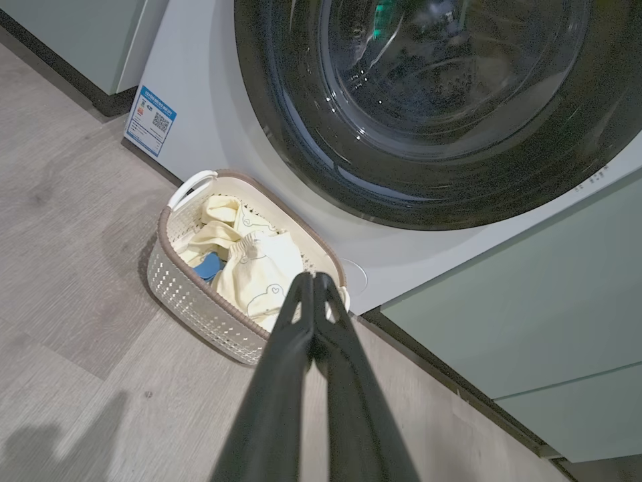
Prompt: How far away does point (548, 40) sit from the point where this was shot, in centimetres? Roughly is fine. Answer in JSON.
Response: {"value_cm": 35}

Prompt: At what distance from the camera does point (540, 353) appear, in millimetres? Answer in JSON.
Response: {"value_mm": 665}

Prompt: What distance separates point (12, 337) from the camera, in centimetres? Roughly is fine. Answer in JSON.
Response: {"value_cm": 37}

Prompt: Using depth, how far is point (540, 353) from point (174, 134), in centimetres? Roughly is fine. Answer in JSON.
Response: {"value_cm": 82}

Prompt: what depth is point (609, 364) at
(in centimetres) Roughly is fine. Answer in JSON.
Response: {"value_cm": 64}

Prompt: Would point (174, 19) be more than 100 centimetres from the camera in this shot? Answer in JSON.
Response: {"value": false}

